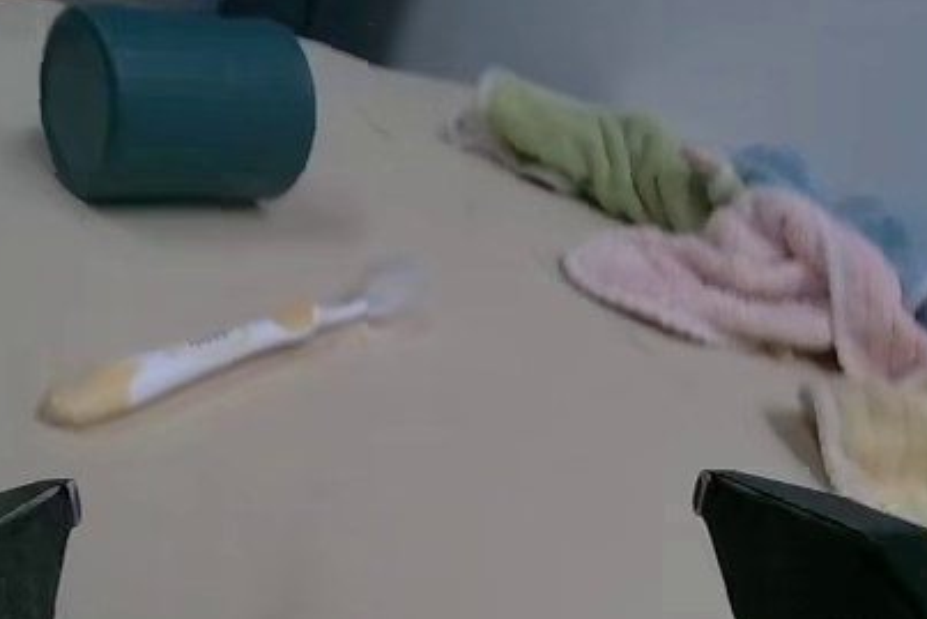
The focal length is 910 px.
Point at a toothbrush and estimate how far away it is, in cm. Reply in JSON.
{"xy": [217, 353], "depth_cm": 29.4}
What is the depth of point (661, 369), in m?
0.440
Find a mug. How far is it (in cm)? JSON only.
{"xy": [180, 102], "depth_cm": 36.3}
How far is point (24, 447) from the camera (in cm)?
24.7
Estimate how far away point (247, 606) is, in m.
0.223
